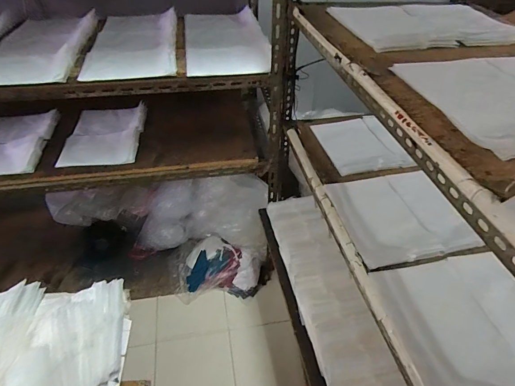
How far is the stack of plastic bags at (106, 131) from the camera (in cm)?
126.1
